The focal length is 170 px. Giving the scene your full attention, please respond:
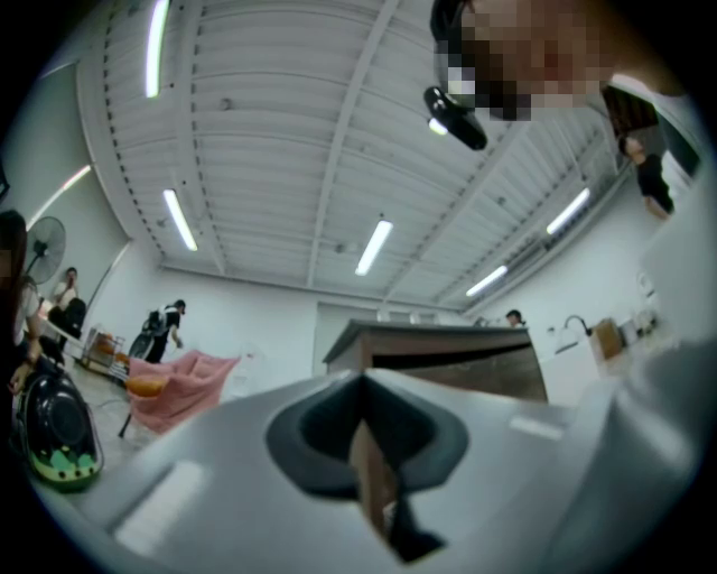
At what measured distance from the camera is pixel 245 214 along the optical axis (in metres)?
2.191

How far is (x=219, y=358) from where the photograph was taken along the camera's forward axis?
121.3cm

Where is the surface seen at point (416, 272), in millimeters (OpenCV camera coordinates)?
(1251, -347, 3657)

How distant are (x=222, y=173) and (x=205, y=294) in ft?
7.997

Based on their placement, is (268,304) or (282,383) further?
(268,304)

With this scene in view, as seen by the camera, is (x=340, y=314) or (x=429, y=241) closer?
(x=429, y=241)

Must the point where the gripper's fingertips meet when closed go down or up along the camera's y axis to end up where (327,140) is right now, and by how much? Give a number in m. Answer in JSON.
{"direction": "up", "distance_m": 1.707}

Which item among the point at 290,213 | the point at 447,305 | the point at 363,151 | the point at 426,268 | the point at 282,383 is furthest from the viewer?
the point at 447,305

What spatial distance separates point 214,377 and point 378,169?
2.628 meters

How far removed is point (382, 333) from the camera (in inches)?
12.70

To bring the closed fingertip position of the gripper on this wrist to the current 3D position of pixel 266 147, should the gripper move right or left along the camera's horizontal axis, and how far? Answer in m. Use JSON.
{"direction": "left", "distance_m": 1.107}

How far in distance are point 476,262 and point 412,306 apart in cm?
202.8

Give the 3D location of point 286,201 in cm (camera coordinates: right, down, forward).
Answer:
(-104.3, -123.1, 211.0)

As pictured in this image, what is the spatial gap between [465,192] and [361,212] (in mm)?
1562

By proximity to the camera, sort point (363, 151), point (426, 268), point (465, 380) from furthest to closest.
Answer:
point (426, 268), point (363, 151), point (465, 380)

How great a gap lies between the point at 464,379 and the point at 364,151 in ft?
7.270

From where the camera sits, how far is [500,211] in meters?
2.251

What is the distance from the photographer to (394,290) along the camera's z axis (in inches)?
151.81

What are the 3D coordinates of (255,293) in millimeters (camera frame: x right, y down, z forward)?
(-2206, 100, 3234)

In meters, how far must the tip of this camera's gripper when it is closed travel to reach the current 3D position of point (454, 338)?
0.358

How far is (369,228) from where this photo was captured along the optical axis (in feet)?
8.563

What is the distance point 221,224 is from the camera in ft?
7.393

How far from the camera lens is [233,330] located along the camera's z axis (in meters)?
2.689

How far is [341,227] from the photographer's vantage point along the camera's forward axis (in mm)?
2566

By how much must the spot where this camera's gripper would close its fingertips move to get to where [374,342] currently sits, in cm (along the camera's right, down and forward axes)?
(1.9, 4.9, 19.8)

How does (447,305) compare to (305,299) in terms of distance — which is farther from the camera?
(447,305)

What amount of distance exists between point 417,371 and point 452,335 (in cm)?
15.1
